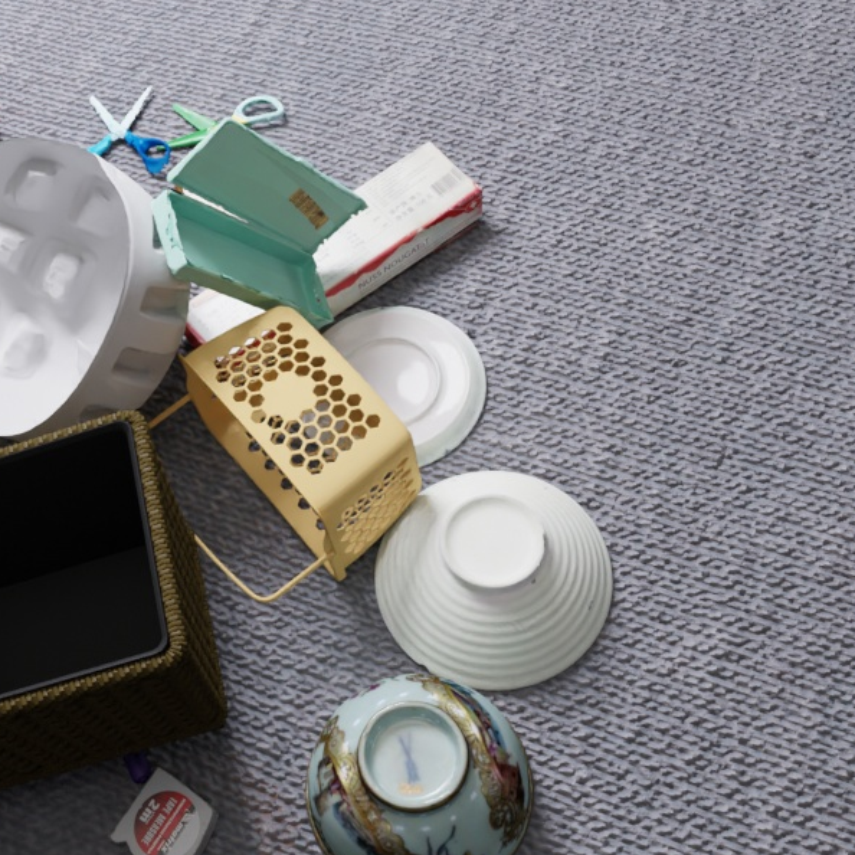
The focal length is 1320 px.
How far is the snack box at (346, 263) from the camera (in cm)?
112.6
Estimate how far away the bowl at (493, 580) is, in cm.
96.5
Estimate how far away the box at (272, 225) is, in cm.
99.8
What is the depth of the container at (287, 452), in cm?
99.6
